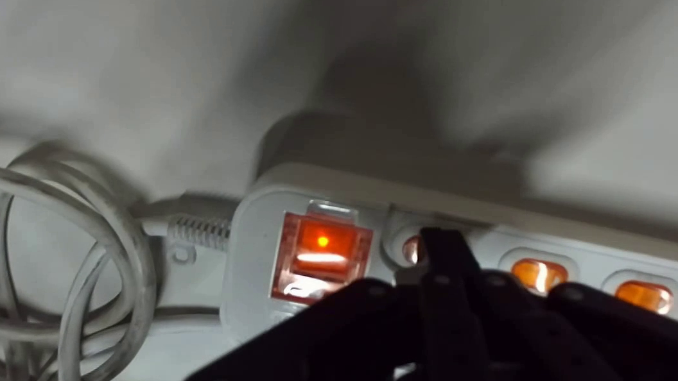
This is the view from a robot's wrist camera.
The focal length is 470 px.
Question: The surface at (565, 142) is how far from the camera? A rough figure will do. Reply in plain English.
Answer: Roughly 20 centimetres.

Question: How far away from the viewer does the surface at (417, 360) sit? A rough figure will do. Reply in plain English.
Answer: 12 centimetres from the camera.

Question: Estimate how far the surface at (417, 360) lies from the surface at (306, 145) in the physical scene. A rough figure will do. Reply in plain English.
Answer: My estimate is 11 centimetres.

Question: I wonder if the surface at (599, 380) is further away from the camera than the surface at (279, 161).
Answer: Nope.

Question: Estimate how far from the lens the surface at (306, 145) is. A rough figure will do. Reply in plain English.
Answer: Somewhere near 20 centimetres.

Question: What's the depth to the surface at (527, 285)? A rough figure will do. Reply in plain English.
Answer: It's 18 centimetres away.

Question: What distance separates the surface at (269, 169) from the camera? A rough figure will do. Reply in plain English.
Answer: 20 centimetres from the camera.

Question: The surface at (565, 142) is how far from the surface at (269, 169)? A rough figure will do. Reply in plain English.
Answer: Roughly 12 centimetres.

